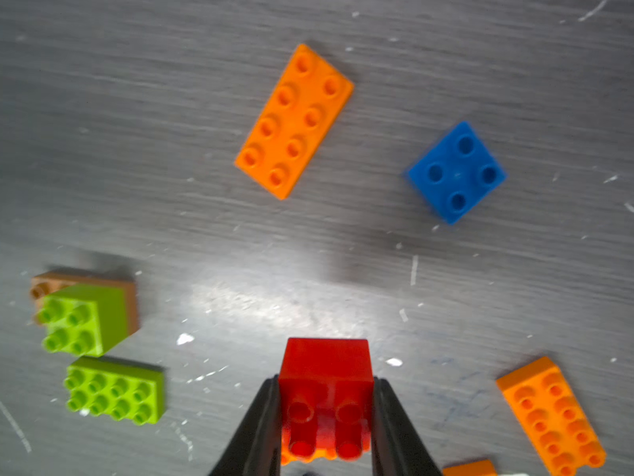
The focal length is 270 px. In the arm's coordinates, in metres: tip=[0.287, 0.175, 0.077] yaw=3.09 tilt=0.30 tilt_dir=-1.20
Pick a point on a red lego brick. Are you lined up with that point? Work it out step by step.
Red lego brick: at (325, 362)
Where the gripper would land: (337, 391)
Error right in the picture ≈ -0.004 m
Error up in the picture ≈ 0.011 m
Picture right, in the arm's axes = (cos(yaw), sin(yaw)) = (cos(3.09), sin(3.09)) = (-0.999, 0.052)
Picture up, in the arm's axes = (-sin(yaw), cos(yaw)) = (-0.052, -0.999)
Move = error right · picture right + error up · picture up = -0.004 · (-0.999, 0.052) + 0.011 · (-0.052, -0.999) = (0.003, -0.011) m
Goal = tip + move = (0.287, 0.175) + (0.003, -0.011) = (0.290, 0.164) m
Distance to move = √(0.003² + (-0.011)²) = 0.011 m
Lined up (within 0.02 m)? 0.011 < 0.02, so yes
